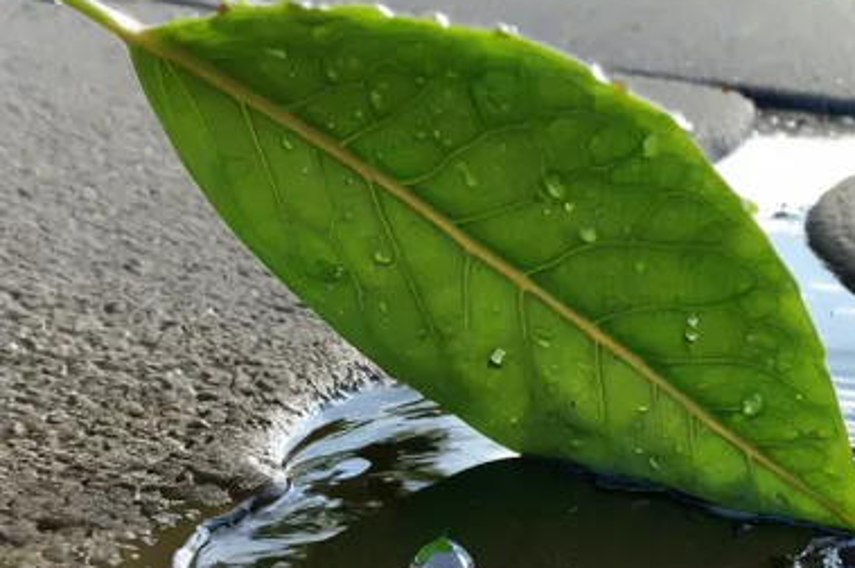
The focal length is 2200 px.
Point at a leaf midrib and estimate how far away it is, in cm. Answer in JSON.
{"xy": [461, 240], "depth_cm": 21.6}
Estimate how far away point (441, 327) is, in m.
0.222
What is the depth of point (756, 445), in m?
0.223
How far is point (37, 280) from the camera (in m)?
0.288
